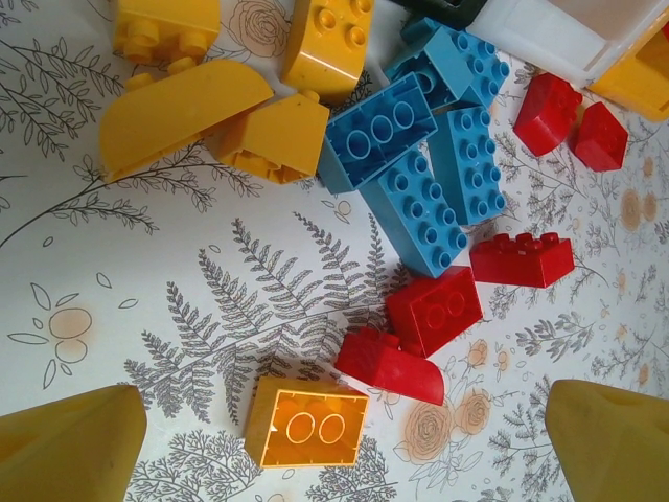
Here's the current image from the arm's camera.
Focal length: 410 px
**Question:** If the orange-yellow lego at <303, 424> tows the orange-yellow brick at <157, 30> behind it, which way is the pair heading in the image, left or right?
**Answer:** Right

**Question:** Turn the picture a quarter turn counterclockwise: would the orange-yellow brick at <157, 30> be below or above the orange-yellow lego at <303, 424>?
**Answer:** Below

